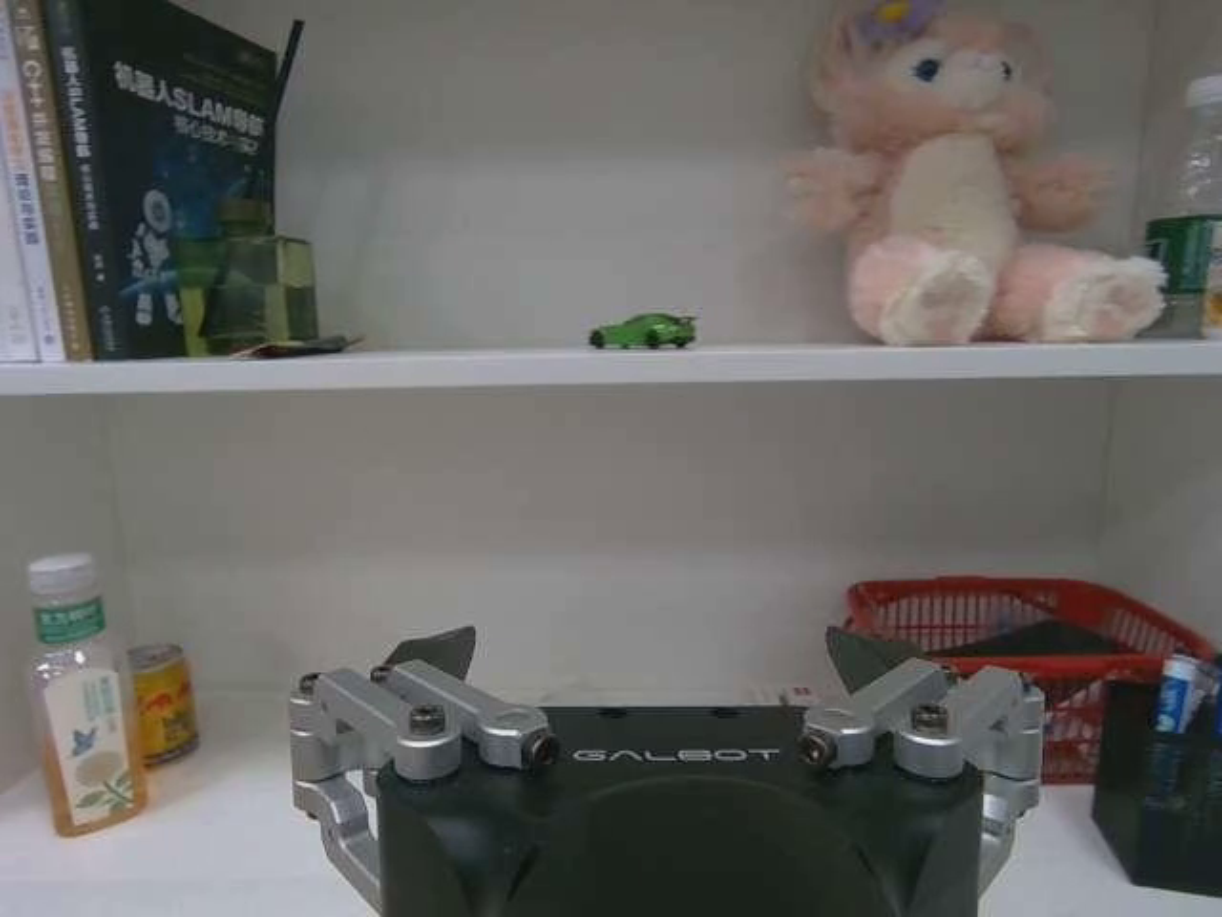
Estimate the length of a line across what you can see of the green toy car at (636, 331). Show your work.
Actual size ≈ 7.3 cm
Edge pixels: (594, 331), (694, 331)
Apparent size = 694 - 594 = 100 px
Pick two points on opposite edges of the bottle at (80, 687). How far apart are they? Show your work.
Actual size ≈ 20.5 cm
Edge pixels: (62, 557), (101, 827)
Apparent size = √((101 - 62)² + (827 - 557)²) = 273 px
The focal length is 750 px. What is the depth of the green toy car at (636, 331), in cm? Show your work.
Distance = focal length × actual size / apparent size = 750 × 7.3 / 100 = 54.8 cm
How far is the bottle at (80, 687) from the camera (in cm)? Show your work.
Distance = focal length × actual size / apparent size = 750 × 20.5 / 273 = 56.3 cm
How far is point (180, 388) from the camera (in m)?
0.473
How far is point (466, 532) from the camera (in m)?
0.731
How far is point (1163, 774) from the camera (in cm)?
46.6
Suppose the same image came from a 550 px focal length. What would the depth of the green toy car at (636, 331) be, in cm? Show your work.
Distance = focal length × actual size / apparent size = 550 × 7.3 / 100 = 40.1 cm
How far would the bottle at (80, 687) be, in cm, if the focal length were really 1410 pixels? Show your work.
Distance = focal length × actual size / apparent size = 1410 × 20.5 / 273 = 105.9 cm
